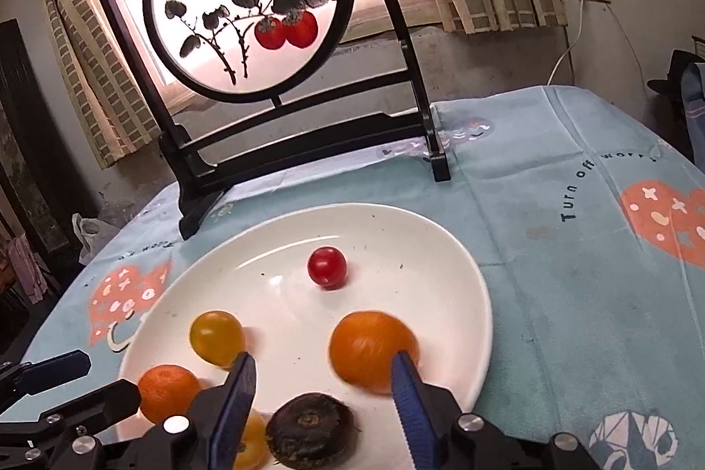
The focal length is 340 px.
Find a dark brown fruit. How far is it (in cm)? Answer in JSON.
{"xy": [309, 434], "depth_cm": 14.3}
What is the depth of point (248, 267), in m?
0.30
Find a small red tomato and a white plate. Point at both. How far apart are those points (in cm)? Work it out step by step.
Small red tomato: at (328, 269), depth ~ 23.8 cm
White plate: at (410, 269), depth ~ 23.1 cm
Offset in the image plane ~ 5.7 cm
Depth offset = 23.8 - 23.1 = 0.7 cm
Straight-line distance = sqrt(offset in the image plane**2 + depth offset**2) = sqrt(5.7**2 + 0.7**2) = 5.7 cm
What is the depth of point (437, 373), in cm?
16.3
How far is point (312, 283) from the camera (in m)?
0.26
